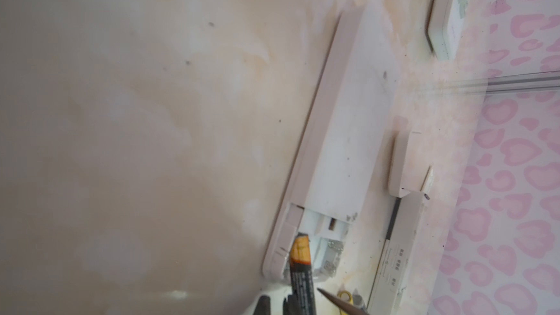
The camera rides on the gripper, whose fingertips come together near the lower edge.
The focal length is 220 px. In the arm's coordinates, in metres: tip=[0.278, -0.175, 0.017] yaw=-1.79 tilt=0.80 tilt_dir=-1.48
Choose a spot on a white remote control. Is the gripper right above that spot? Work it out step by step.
White remote control: pixel (343, 125)
Where the gripper would land: (257, 295)
Error right in the picture: about 0.037 m
Error up in the picture: about 0.073 m
Picture right, in the arm's axes = (cos(yaw), sin(yaw)) = (cos(-1.79), sin(-1.79)) = (-0.217, -0.976)
Picture up, in the arm's axes = (-sin(yaw), cos(yaw)) = (0.976, -0.217)
Move = error right * picture right + error up * picture up = 0.037 * (-0.217, -0.976) + 0.073 * (0.976, -0.217) = (0.063, -0.052) m
Goal = tip + move = (0.278, -0.175) + (0.063, -0.052) = (0.341, -0.227) m
Length of the move = sqrt(0.063^2 + (-0.052)^2) = 0.082 m
Lined up (within 0.02 m)? 0.082 >= 0.02, so no
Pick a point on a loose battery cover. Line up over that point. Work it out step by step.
Loose battery cover: pixel (404, 166)
Where the gripper would land: (257, 295)
Error right in the picture: about 0.146 m
Error up in the picture: about 0.043 m
Picture right, in the arm's axes = (cos(yaw), sin(yaw)) = (cos(-1.79), sin(-1.79)) = (-0.217, -0.976)
Picture up, in the arm's axes = (-sin(yaw), cos(yaw)) = (0.976, -0.217)
Move = error right * picture right + error up * picture up = 0.146 * (-0.217, -0.976) + 0.043 * (0.976, -0.217) = (0.010, -0.152) m
Goal = tip + move = (0.278, -0.175) + (0.010, -0.152) = (0.288, -0.327) m
Length of the move = sqrt(0.010^2 + (-0.152)^2) = 0.152 m
Already lined up (within 0.02 m)? 0.152 >= 0.02, so no
